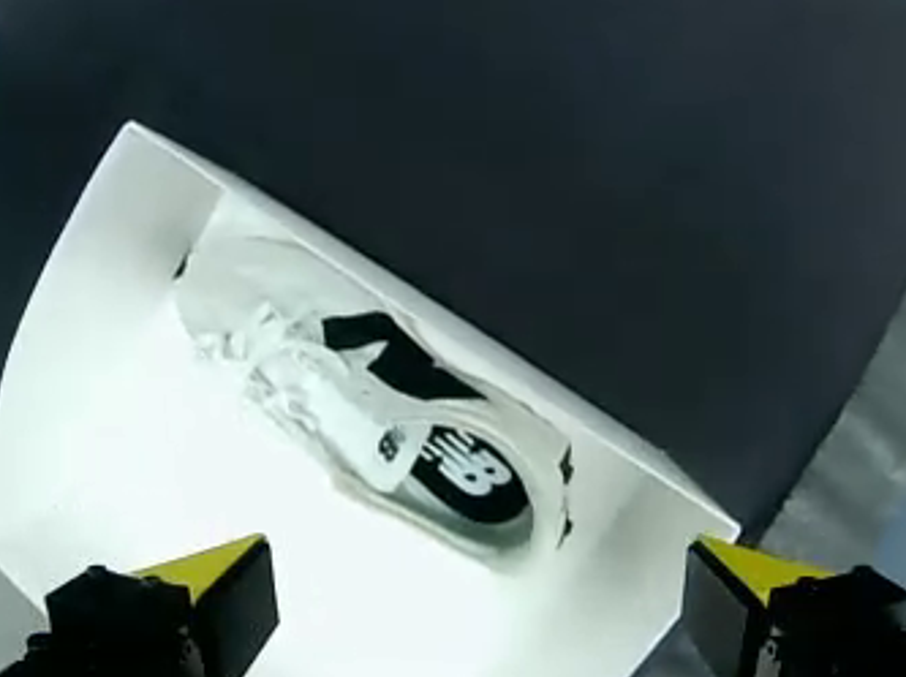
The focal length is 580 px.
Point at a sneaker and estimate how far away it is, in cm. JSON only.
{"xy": [417, 439], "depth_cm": 31.5}
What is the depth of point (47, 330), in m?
0.27
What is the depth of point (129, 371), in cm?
38.7
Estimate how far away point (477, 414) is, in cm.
31.4
